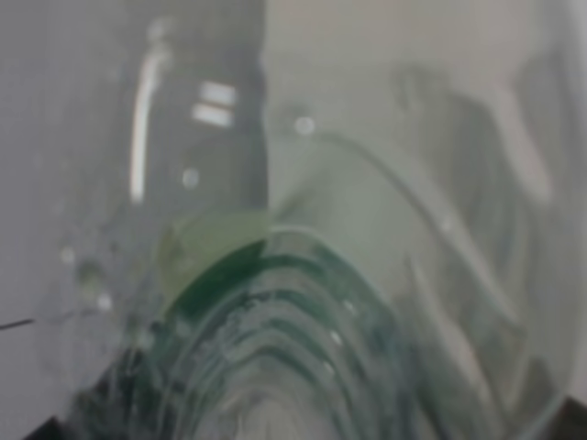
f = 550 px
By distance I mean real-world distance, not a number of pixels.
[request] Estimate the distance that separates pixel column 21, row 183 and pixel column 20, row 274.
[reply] 7 centimeters
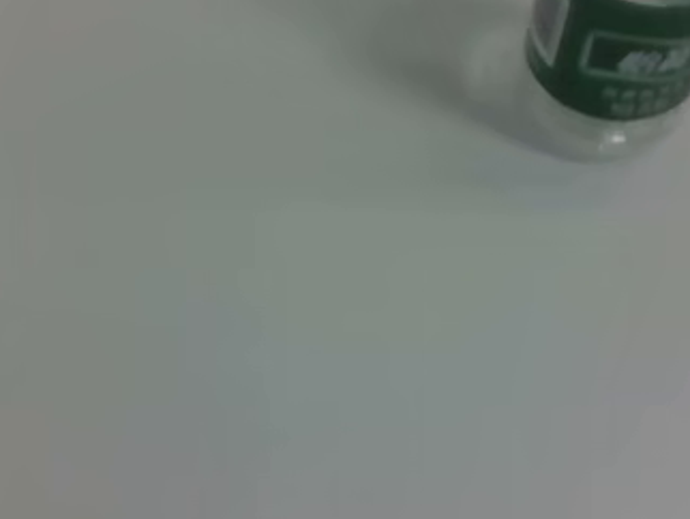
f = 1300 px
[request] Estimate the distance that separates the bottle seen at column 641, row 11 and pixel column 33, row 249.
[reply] 18 centimeters
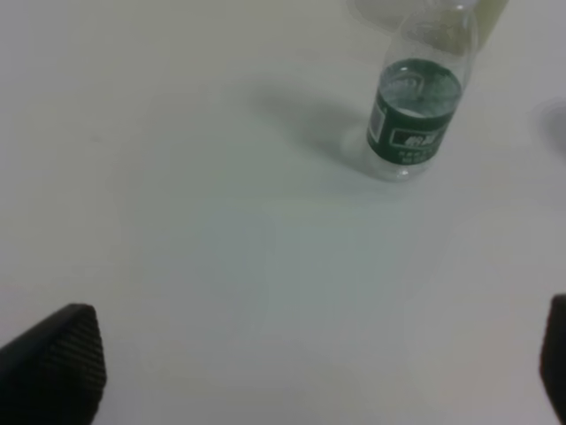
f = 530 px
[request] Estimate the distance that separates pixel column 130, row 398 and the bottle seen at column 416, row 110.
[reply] 24 centimeters
